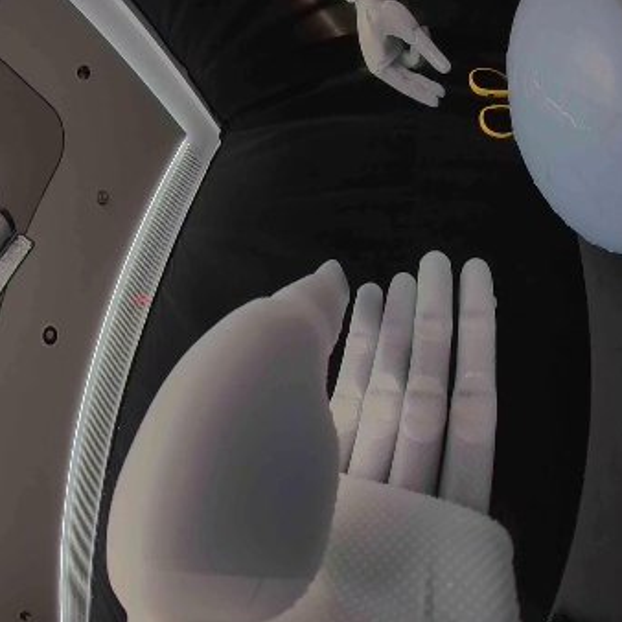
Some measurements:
I need the actual distance from the spot at x=420, y=240 to the spot at x=126, y=359, not the on-screen one. In m, please. Reply in plain English.

Looks like 1.424 m.

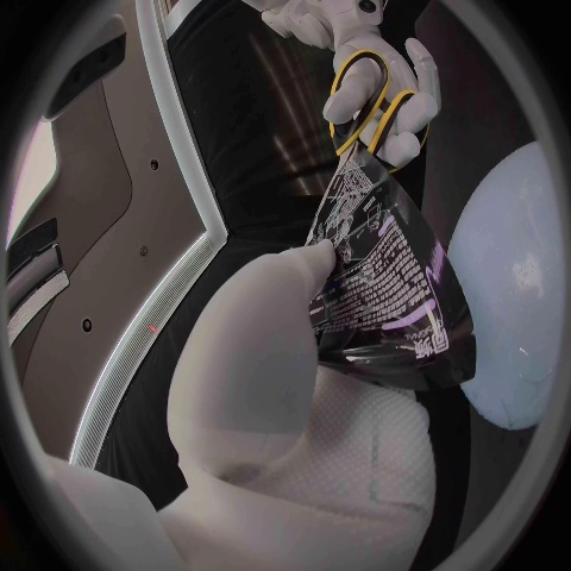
I need the actual distance from the spot at x=187, y=318 to the spot at x=189, y=209, not the on-screen one. In m, please. Reply in plain English.

Looks like 0.740 m.

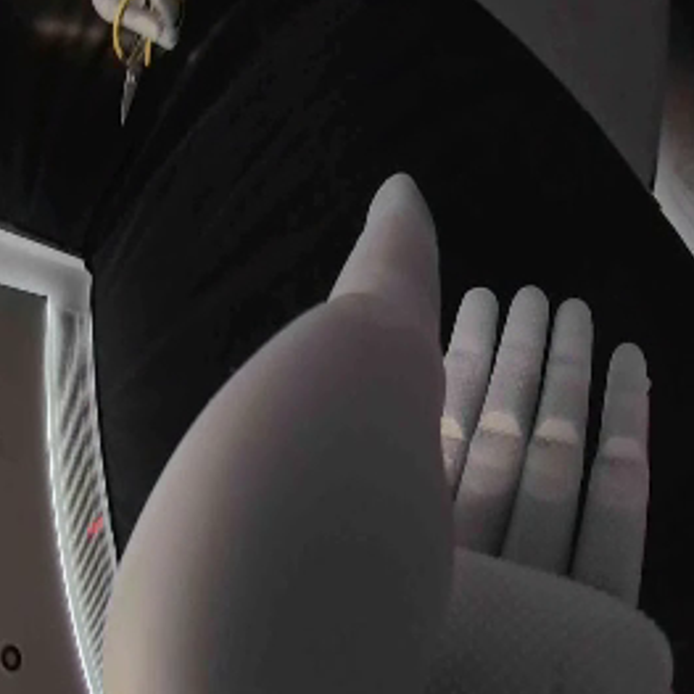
I need the actual distance from the spot at x=164, y=281 to the spot at x=183, y=230, not the on-screen one. In m, please. Reply in plain English.

Looks like 0.155 m.

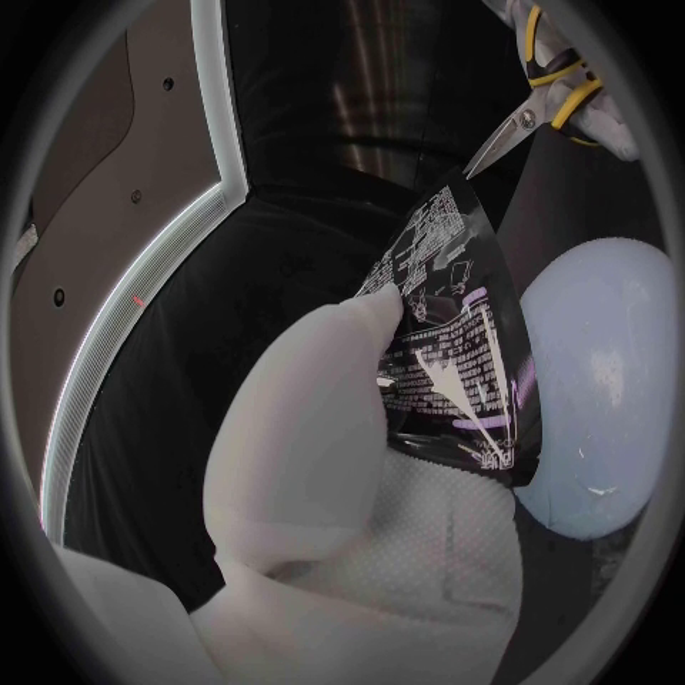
I need the actual distance from the spot at x=318, y=169 to the spot at x=320, y=223, not the on-screen one. In m, please. Reply in plain English.

Looks like 0.301 m.

